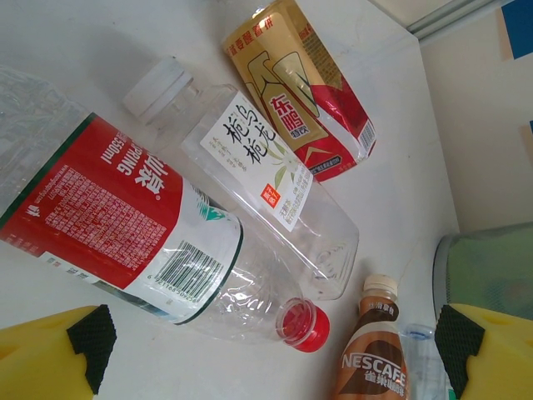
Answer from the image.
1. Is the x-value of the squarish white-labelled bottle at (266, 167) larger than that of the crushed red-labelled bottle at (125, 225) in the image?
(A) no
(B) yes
(B) yes
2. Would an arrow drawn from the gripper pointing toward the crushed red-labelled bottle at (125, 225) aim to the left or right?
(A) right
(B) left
(B) left
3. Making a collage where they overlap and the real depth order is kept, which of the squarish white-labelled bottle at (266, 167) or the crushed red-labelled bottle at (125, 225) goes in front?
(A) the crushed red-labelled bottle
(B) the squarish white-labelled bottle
(A) the crushed red-labelled bottle
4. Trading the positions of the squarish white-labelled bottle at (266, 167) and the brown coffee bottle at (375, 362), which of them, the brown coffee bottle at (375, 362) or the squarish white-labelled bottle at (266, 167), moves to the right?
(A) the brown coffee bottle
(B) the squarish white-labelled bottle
(B) the squarish white-labelled bottle
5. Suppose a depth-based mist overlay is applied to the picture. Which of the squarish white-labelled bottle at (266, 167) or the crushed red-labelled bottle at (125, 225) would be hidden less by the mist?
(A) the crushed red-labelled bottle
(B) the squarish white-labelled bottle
(A) the crushed red-labelled bottle
